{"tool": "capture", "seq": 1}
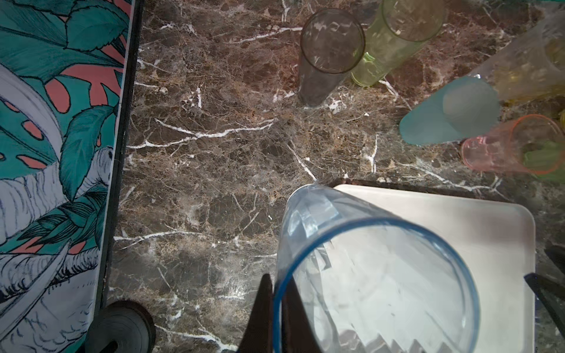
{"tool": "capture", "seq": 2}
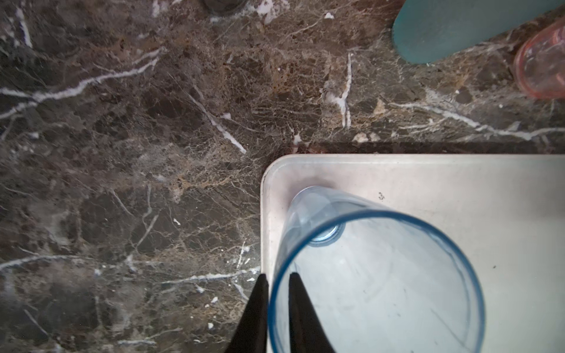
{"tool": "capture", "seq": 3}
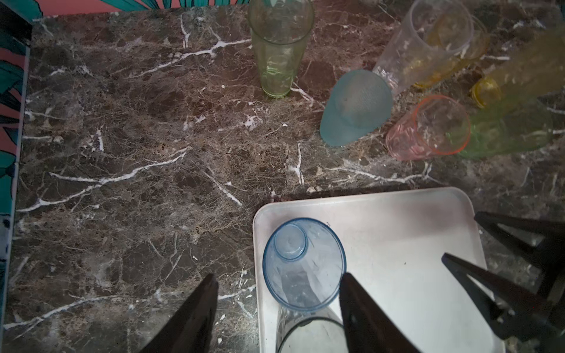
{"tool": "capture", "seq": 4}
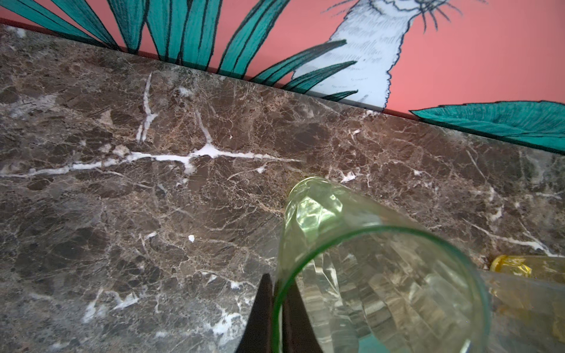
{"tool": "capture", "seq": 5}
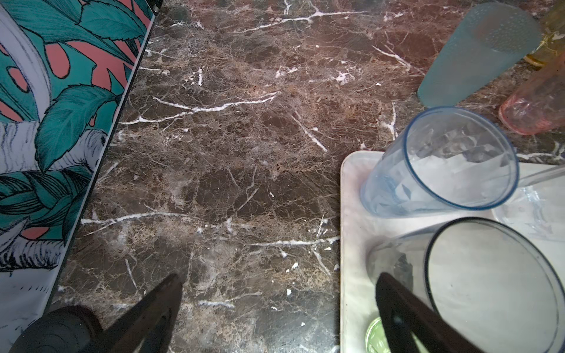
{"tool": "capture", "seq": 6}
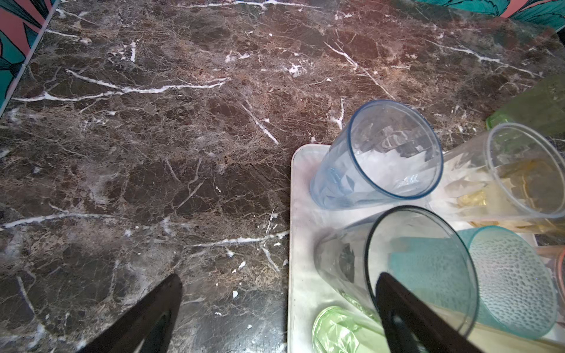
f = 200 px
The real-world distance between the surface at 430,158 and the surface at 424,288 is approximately 10.1 cm.
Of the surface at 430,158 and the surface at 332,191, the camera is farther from the surface at 332,191.
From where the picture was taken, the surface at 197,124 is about 29.8 cm away.
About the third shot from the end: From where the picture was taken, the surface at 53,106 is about 19.4 cm away.
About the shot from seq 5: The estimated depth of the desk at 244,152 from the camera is 32.5 cm.
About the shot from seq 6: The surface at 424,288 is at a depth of 16.4 cm.
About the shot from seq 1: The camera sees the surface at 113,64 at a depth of 41.4 cm.
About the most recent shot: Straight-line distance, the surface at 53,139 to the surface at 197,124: 18.1 cm.
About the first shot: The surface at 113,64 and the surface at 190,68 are 17.2 cm apart.
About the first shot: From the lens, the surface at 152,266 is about 36.6 cm away.
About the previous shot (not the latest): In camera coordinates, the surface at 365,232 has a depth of 27.2 cm.
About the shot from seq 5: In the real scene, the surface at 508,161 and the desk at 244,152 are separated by 28.9 cm, point to point.
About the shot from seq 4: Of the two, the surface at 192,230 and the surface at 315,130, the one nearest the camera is the surface at 192,230.
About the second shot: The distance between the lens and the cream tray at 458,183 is 20.7 cm.
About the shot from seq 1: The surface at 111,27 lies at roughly 40.4 cm from the camera.
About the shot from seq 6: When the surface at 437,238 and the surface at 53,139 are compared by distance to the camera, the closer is the surface at 437,238.
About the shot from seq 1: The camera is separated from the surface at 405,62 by 39.6 cm.
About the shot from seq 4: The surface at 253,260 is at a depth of 20.4 cm.
